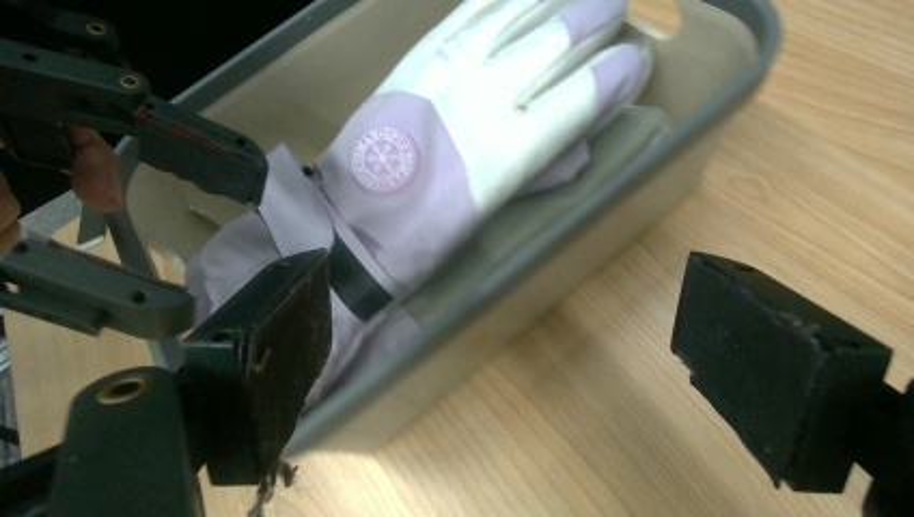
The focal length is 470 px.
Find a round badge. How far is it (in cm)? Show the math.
Location: (384, 154)
Edge pixels: (352, 160), (417, 160)
Size in pixels = 417 − 352 = 65 px
Actual size ≈ 2.9 cm
Depth = focal length × actual size / size in pixels = 470 × 2.9 / 65 = 21.0 cm
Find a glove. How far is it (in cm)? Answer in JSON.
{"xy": [490, 102], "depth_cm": 19.9}
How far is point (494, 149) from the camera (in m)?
0.193
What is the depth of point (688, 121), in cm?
16.3
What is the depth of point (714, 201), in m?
0.241
